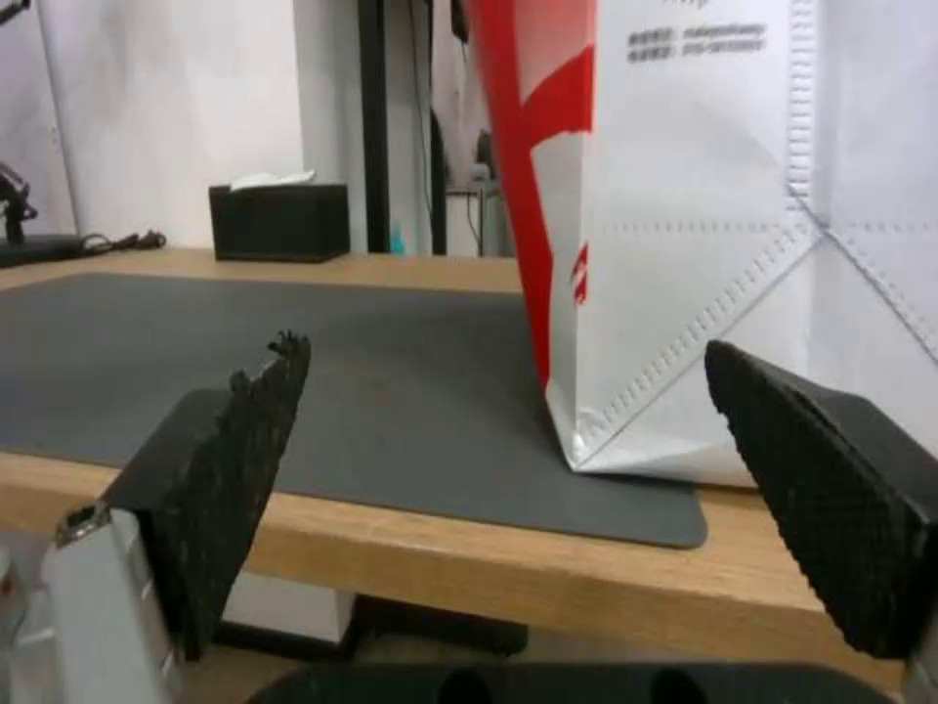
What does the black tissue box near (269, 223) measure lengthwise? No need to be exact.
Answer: 226 millimeters
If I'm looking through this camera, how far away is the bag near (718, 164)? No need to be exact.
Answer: 222 millimeters
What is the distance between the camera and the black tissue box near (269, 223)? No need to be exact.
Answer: 787 millimeters
